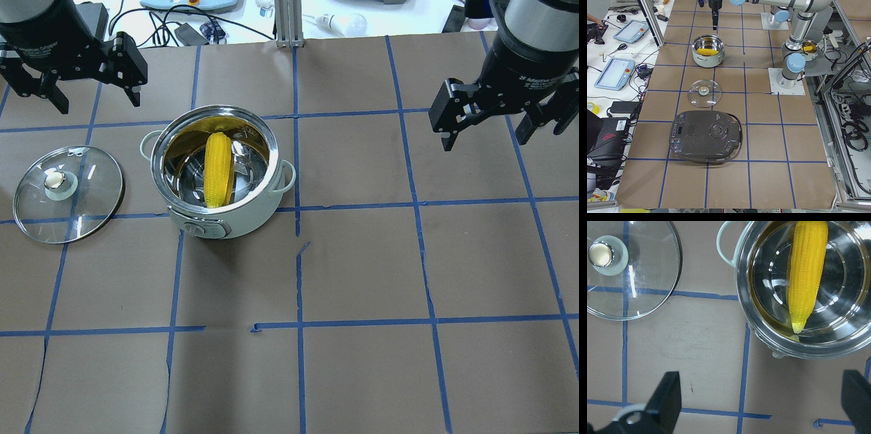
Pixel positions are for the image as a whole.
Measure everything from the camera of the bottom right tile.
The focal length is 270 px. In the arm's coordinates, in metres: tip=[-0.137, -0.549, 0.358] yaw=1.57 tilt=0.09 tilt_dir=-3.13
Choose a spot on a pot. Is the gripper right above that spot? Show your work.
Pot: pixel (744, 284)
Going straight down, the gripper lands at: (753, 322)
Error right in the image ≈ -0.011 m
Error up in the image ≈ 0.052 m
Image right, in the arm's axes = (cos(yaw), sin(yaw)) = (cos(1.57), sin(1.57)) = (0.001, 1.000)
Image up, in the arm's axes = (-sin(yaw), cos(yaw)) = (-1.000, 0.001)
Move = error right × image right + error up × image up = -0.011 × (0.001, 1.000) + 0.052 × (-1.000, 0.001) = (-0.052, -0.011) m
New position = tip + move = (-0.137, -0.549) + (-0.052, -0.011) = (-0.189, -0.560) m
Length of the move = √((-0.052)² + (-0.011)²) = 0.053 m
Lined up (within 0.02 m)? 0.053 ≥ 0.02, so no
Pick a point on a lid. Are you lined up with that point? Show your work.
Lid: pixel (617, 255)
Going straight down, the gripper lands at: (753, 322)
Error right in the image ≈ -0.230 m
Error up in the image ≈ 0.106 m
Image right, in the arm's axes = (cos(yaw), sin(yaw)) = (cos(1.57), sin(1.57)) = (0.001, 1.000)
Image up, in the arm's axes = (-sin(yaw), cos(yaw)) = (-1.000, 0.001)
Move = error right × image right + error up × image up = -0.230 × (0.001, 1.000) + 0.106 × (-1.000, 0.001) = (-0.106, -0.230) m
New position = tip + move = (-0.137, -0.549) + (-0.106, -0.230) = (-0.243, -0.779) m
Length of the move = √((-0.106)² + (-0.230)²) = 0.253 m
Lined up (within 0.02 m)? 0.253 ≥ 0.02, so no
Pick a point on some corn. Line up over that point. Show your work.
Corn: pixel (807, 267)
Going straight down, the gripper lands at: (753, 322)
Error right in the image ≈ 0.084 m
Error up in the image ≈ 0.076 m
Image right, in the arm's axes = (cos(yaw), sin(yaw)) = (cos(1.57), sin(1.57)) = (0.001, 1.000)
Image up, in the arm's axes = (-sin(yaw), cos(yaw)) = (-1.000, 0.001)
Move = error right × image right + error up × image up = 0.084 × (0.001, 1.000) + 0.076 × (-1.000, 0.001) = (-0.076, 0.084) m
New position = tip + move = (-0.137, -0.549) + (-0.076, 0.084) = (-0.213, -0.465) m
Length of the move = √((-0.076)² + 0.084²) = 0.113 m
Lined up before the move (within 0.02 m)? 0.113 ≥ 0.02, so no
